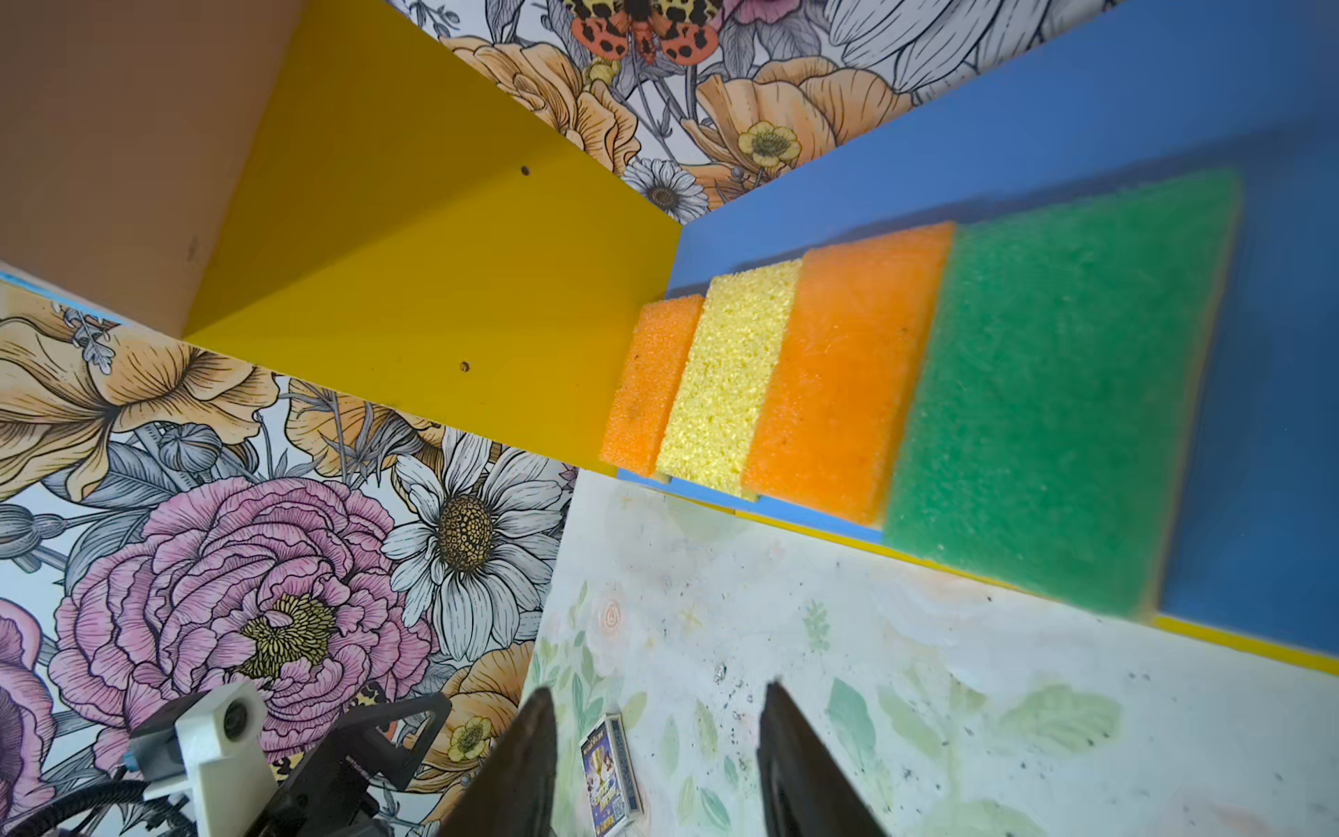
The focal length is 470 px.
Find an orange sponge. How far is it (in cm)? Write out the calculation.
Pixel: (667, 323)
Opposite edges: (625, 469), (672, 299)
Size in the image = √((672 − 625)² + (469 − 299)²) = 176 px
True size ≈ 11.4 cm
Distance from the camera = focal length × true size ÷ size in the image = 470 × 11.4 ÷ 176 = 30.4 cm
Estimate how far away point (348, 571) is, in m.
0.60
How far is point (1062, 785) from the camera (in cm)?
22.9
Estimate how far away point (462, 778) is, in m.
0.69
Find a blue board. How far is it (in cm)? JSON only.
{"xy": [1174, 88], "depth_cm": 15.4}
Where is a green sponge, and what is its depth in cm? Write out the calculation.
Pixel: (1034, 498)
Opposite edges: (1014, 585), (1098, 199)
Size in the image = √((1098 − 1014)² + (585 − 199)²) = 395 px
True size ≈ 11.6 cm
Distance from the camera = focal length × true size ÷ size in the image = 470 × 11.6 ÷ 395 = 13.8 cm
